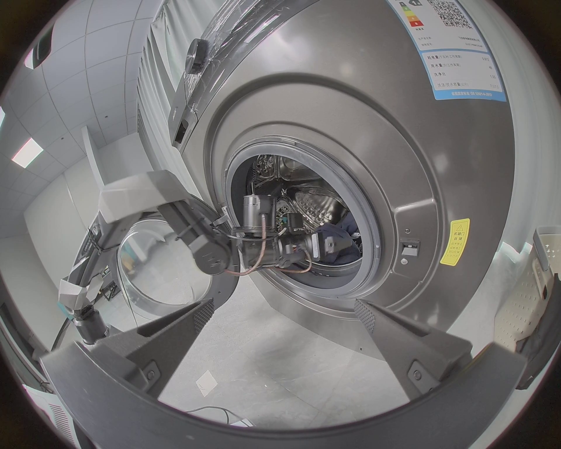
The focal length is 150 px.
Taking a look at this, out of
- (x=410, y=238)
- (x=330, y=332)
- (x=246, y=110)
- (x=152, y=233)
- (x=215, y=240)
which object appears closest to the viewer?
(x=410, y=238)

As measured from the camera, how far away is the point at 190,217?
0.223 metres

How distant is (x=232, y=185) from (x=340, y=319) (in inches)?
14.95

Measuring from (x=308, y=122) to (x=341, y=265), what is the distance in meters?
0.292

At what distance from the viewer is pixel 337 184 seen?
15.0cm

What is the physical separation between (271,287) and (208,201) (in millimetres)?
326

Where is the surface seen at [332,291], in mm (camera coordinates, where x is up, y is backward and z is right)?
(-130, -269, 98)

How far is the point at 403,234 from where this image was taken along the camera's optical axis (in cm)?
13.3

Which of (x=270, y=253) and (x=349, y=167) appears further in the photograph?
(x=270, y=253)

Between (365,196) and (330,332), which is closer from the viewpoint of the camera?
(365,196)

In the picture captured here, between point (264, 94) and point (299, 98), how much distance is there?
0.047 meters

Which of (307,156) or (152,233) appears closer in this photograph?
(307,156)

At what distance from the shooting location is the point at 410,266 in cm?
14.1

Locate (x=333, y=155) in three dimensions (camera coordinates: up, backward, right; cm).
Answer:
(7.0, -14.1, 5.3)

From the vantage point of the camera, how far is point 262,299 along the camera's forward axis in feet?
2.417

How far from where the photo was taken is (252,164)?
0.947ft

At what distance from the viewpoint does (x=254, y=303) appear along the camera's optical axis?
2.404 ft

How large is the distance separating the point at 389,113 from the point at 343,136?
0.154 ft

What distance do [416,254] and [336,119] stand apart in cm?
16.1

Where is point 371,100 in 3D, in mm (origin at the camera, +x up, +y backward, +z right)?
(95, -86, 70)

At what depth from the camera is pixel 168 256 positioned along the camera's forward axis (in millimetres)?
364

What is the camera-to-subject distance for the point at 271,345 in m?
0.502

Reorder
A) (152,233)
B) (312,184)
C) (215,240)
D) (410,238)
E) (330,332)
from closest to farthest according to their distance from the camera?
1. (410,238)
2. (215,240)
3. (152,233)
4. (330,332)
5. (312,184)
